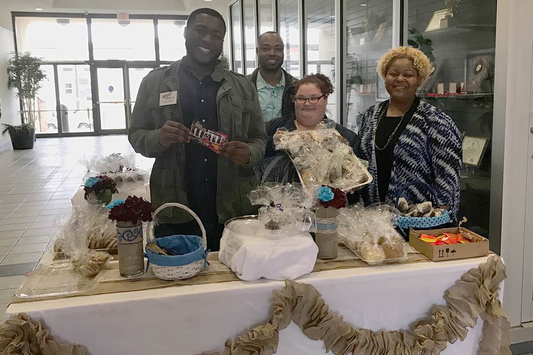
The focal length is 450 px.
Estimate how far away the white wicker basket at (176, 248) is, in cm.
152.1
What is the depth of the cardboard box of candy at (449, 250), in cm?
173.1
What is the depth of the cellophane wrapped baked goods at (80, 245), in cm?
173.5
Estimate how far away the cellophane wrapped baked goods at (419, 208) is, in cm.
192.0
